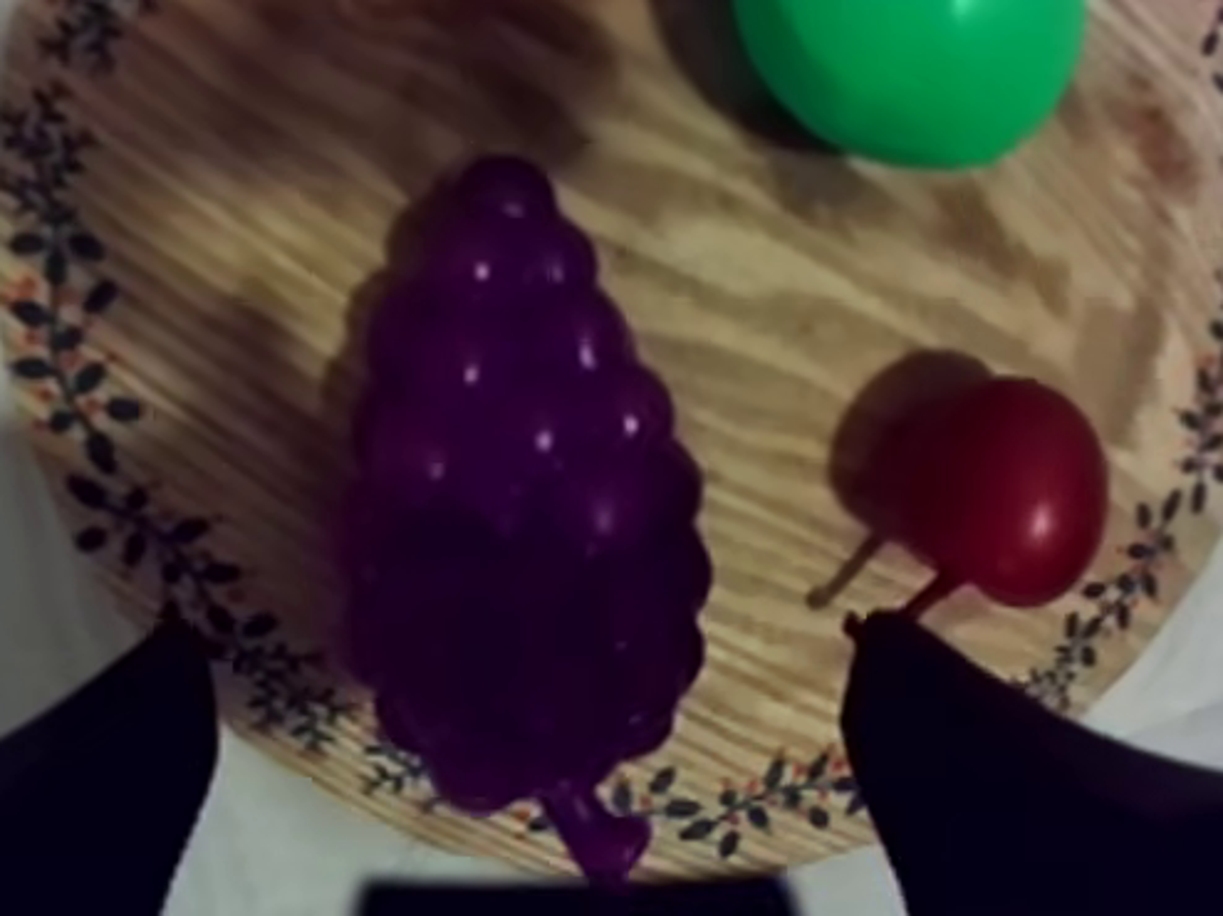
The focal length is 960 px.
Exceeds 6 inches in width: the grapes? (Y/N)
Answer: N
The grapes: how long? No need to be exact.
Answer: approx. 4 inches
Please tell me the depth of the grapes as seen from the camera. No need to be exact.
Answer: approx. 6 inches
